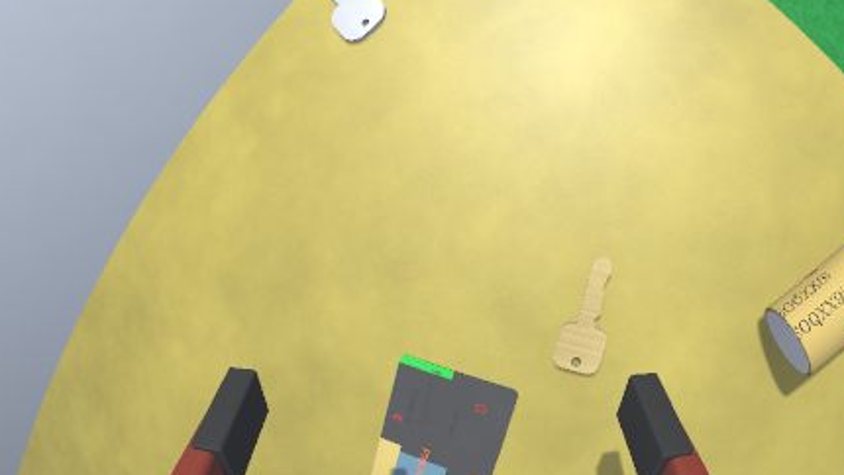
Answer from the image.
- What is the forward (approach-axis) distance from the jaw tips to the battery?
- About 1.3in
- What is the forward (approach-axis) distance from the jaw tips to the card?
- About 2.5in
- What is the forward (approach-axis) distance from the jaw tips to the key seen at (583, 330)?
- About 2.9in
- What is the forward (approach-axis) distance from the jaw tips to the spot at pixel (837, 209)?
- About 2.8in
- What is the forward (approach-axis) distance from the jaw tips to the key seen at (354, 10)?
- About 6.7in
- I need to line up with the battery. How far sideways?
- 5.6in to the right
